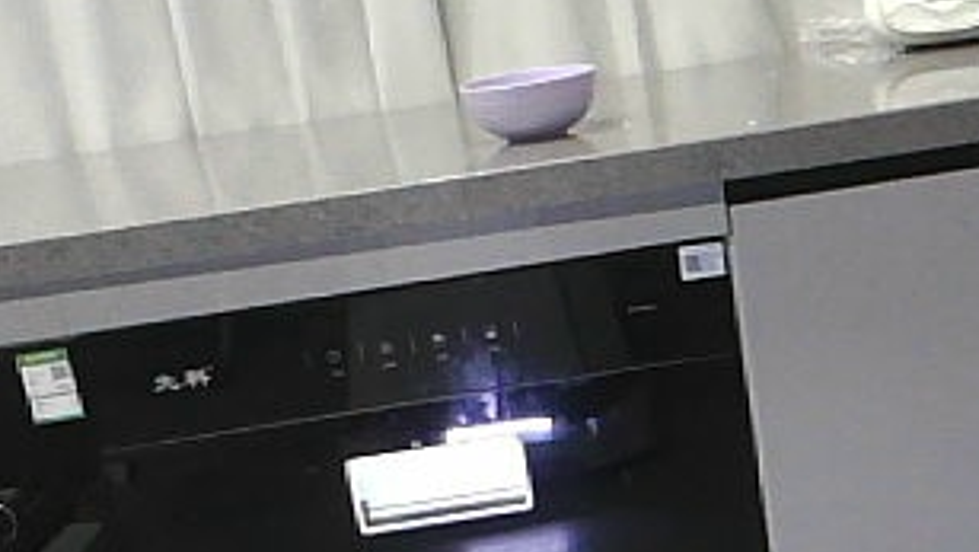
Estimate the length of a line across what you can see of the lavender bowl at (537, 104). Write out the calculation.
True span ≈ 11.5 cm
Opposite edges: (469, 112), (592, 99)
Span in the image = √((592 - 469)² + (112 - 99)²) = 124 px
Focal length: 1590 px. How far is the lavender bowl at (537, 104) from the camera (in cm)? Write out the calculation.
Depth = focal length × true span / span in the image = 1590 × 11.5 / 124 = 147.5 cm
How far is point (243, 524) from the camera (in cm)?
145.7
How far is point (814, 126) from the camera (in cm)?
136.4
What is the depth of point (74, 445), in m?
1.423
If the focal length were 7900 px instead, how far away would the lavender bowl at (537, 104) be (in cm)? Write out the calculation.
Depth = focal length × true span / span in the image = 7900 × 11.5 / 124 = 732.7 cm
